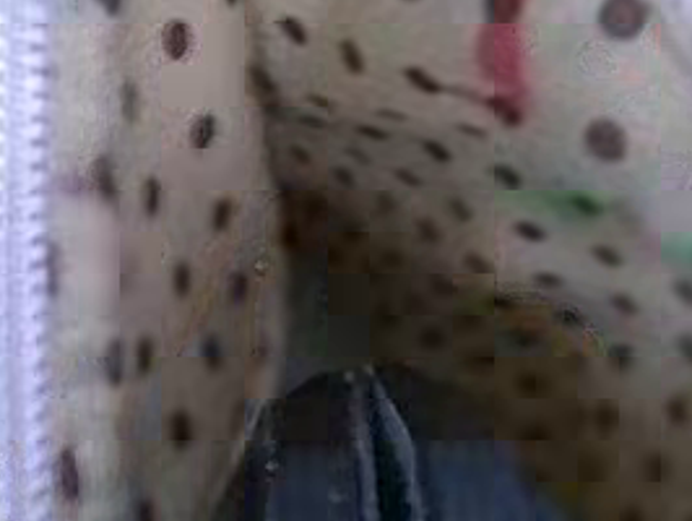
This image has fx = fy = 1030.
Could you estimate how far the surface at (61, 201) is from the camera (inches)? 2.5 inches
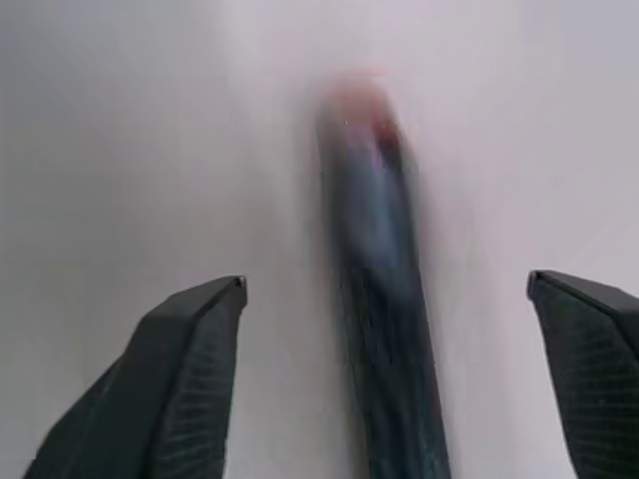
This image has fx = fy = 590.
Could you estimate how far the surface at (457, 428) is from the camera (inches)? 4.7 inches
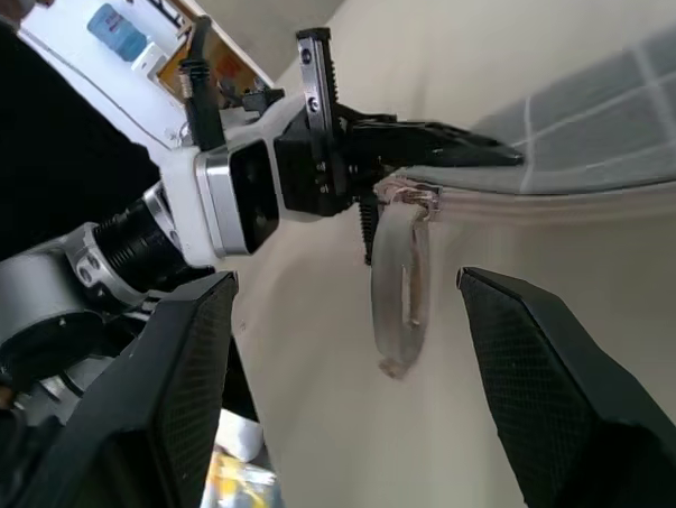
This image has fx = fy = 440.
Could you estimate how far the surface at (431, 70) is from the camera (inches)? 14.0 inches
